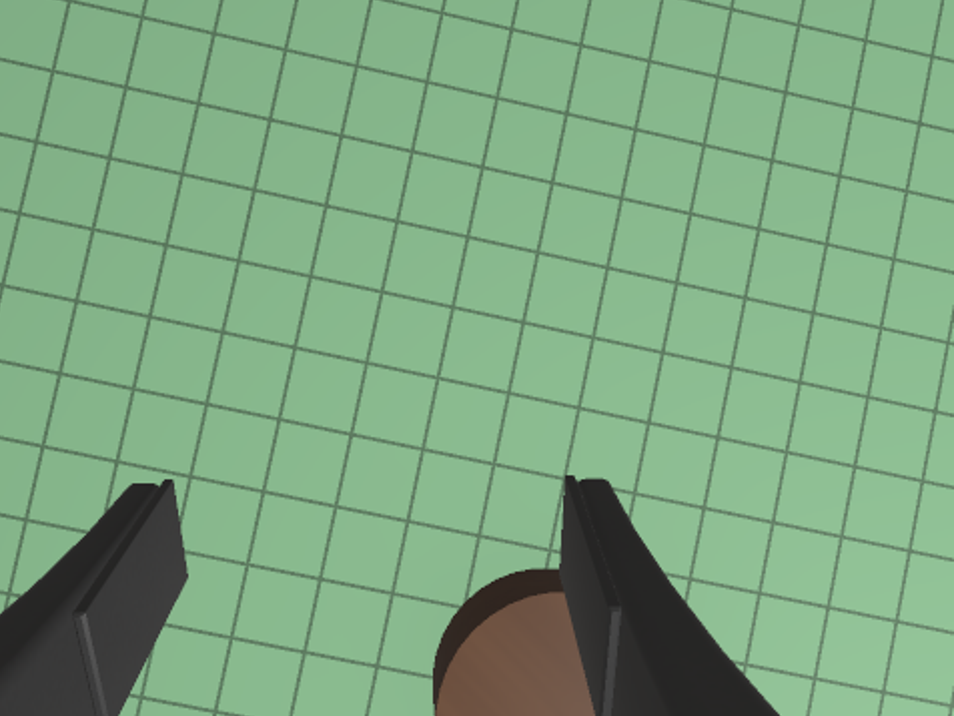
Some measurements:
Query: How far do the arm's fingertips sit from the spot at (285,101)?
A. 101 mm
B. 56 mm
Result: A.
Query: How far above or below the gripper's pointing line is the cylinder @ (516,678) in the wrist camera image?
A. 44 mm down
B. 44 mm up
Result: A.
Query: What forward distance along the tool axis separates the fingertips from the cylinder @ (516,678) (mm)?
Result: 17 mm
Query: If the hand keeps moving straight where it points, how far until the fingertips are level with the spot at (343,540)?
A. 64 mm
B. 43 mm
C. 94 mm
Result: B.
